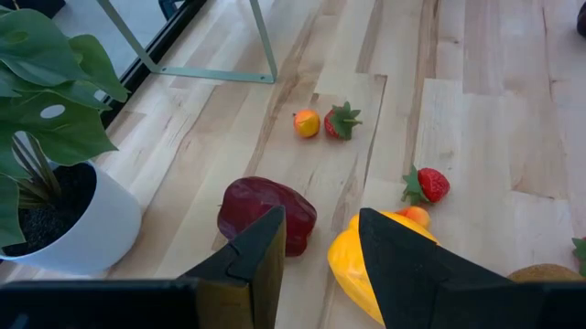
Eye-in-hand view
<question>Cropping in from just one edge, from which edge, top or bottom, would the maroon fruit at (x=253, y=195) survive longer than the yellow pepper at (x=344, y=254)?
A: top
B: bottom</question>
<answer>B</answer>
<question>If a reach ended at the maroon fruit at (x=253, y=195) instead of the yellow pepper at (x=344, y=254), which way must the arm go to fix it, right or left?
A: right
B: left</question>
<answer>A</answer>
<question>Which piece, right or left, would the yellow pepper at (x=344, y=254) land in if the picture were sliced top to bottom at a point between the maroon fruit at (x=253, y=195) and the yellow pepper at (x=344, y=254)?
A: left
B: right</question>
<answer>B</answer>
